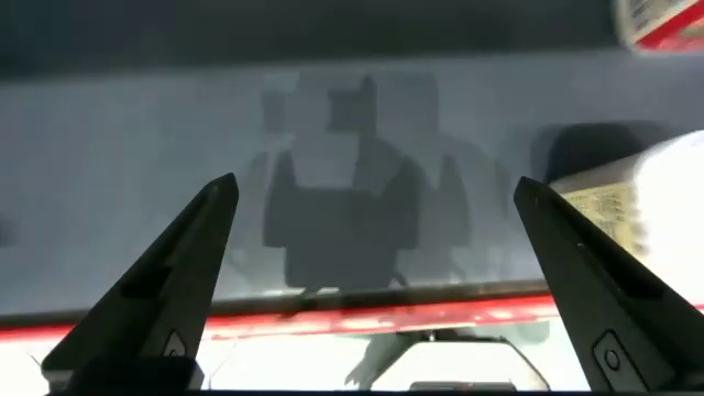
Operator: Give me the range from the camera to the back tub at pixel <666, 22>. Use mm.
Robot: The camera is 191 millimeters from the back tub at pixel <666, 22>.
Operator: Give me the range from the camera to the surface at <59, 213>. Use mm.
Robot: The camera is 195 millimeters from the surface at <59, 213>.
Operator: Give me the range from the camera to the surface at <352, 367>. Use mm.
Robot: The camera is 202 millimeters from the surface at <352, 367>.
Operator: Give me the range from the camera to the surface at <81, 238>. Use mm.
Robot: The camera is 192 millimeters from the surface at <81, 238>.
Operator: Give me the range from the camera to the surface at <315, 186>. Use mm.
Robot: The camera is 199 millimeters from the surface at <315, 186>.
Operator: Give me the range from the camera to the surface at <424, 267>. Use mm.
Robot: The camera is 193 millimeters from the surface at <424, 267>.
